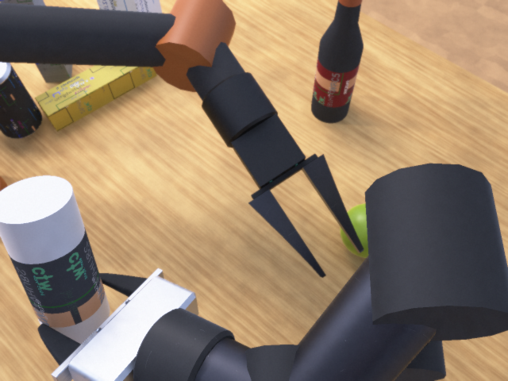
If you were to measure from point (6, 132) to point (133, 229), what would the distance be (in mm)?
263

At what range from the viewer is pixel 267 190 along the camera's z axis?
557 mm

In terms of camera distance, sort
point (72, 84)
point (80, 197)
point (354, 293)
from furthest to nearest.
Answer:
1. point (72, 84)
2. point (80, 197)
3. point (354, 293)

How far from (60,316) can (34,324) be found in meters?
0.262

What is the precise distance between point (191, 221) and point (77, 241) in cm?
31.7

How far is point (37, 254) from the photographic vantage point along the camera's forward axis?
1.215ft

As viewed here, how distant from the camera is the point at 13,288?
0.658 meters

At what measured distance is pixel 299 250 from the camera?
550 millimetres

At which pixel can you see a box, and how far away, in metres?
[90, 92], 0.768 metres

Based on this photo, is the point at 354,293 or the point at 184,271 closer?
the point at 354,293

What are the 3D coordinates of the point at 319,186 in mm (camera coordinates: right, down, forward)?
(74, -4, 557)

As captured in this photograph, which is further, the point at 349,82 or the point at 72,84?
the point at 72,84

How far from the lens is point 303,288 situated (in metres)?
0.653

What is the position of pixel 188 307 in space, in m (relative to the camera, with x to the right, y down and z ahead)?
(-0.056, 0.100, 0.421)

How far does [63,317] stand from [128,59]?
0.954 ft

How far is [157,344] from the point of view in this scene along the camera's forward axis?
36.5cm

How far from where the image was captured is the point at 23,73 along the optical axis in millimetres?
843

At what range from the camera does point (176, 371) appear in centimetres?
35.2
